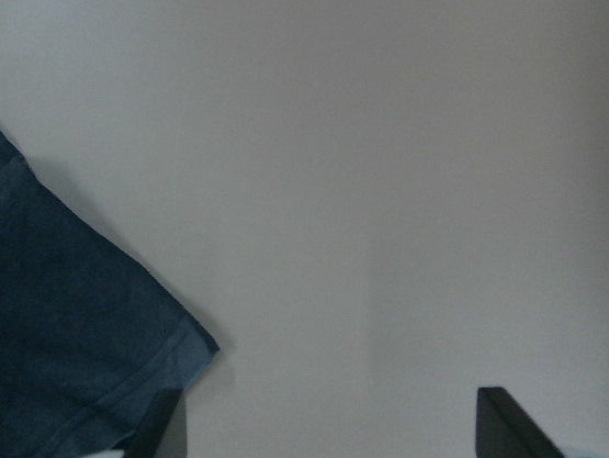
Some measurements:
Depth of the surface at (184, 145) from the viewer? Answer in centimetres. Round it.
32 cm
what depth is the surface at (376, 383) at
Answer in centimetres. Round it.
29 cm
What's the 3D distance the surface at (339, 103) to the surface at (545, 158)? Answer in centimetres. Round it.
14 cm
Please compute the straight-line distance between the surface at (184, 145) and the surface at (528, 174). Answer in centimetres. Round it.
22 cm
